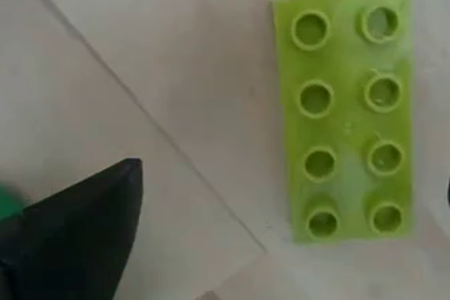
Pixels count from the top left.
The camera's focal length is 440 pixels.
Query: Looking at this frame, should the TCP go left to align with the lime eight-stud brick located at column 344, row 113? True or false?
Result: false
